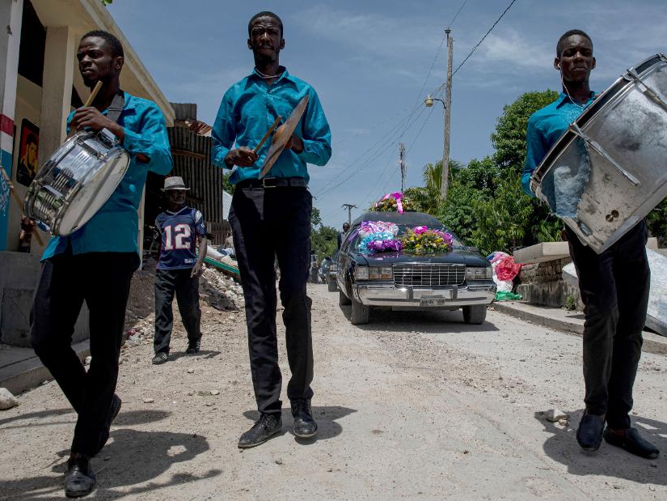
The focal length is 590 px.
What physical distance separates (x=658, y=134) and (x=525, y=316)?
26.1 ft

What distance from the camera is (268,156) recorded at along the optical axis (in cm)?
291

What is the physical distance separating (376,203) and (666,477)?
949 cm

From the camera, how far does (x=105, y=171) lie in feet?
8.16

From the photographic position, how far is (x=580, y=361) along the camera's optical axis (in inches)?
220

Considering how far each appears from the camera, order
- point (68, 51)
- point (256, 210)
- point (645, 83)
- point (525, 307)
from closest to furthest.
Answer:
1. point (645, 83)
2. point (256, 210)
3. point (68, 51)
4. point (525, 307)

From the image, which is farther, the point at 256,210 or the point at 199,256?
the point at 199,256

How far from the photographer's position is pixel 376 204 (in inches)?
461

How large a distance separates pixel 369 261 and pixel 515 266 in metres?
6.61

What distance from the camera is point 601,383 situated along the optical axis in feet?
9.02

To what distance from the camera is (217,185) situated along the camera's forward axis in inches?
675

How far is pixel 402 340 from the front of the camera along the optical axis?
7.09 meters

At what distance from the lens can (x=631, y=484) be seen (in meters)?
2.40

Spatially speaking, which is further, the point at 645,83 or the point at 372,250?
the point at 372,250

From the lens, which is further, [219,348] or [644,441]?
[219,348]

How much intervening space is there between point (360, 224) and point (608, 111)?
7548 millimetres

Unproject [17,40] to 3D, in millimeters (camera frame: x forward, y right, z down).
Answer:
(6696, -3515, -2342)

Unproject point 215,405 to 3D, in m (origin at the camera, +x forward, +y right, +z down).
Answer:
(3.86, -0.77, 1.01)

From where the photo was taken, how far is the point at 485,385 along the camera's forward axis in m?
4.40

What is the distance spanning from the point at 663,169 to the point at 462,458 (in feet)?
5.11

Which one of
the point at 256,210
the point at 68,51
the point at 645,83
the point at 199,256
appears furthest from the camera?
the point at 68,51

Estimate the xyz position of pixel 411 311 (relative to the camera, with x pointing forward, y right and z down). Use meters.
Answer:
(10.38, 1.40, 1.08)

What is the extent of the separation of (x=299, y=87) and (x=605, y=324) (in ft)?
6.57
